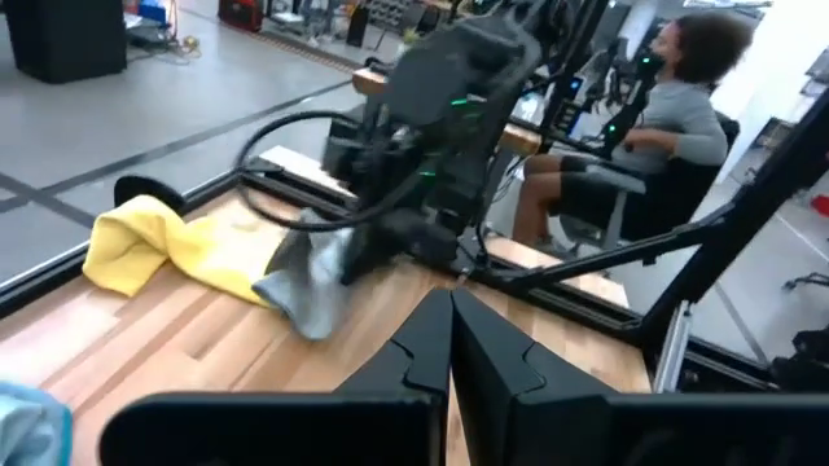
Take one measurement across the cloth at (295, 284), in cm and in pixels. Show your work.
Actual size: about 11.2 cm
Opposite edges: (254, 284), (342, 284)
Size in the image = 342 - 254 = 88 px
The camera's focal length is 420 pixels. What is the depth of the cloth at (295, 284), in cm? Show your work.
Depth = focal length * actual size / size in the image = 420 * 11.2 / 88 = 53.5 cm
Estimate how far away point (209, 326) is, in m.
0.47
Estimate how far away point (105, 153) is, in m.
2.15
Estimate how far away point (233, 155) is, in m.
2.50
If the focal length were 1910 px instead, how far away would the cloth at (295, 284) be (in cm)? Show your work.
Depth = focal length * actual size / size in the image = 1910 * 11.2 / 88 = 243.1 cm
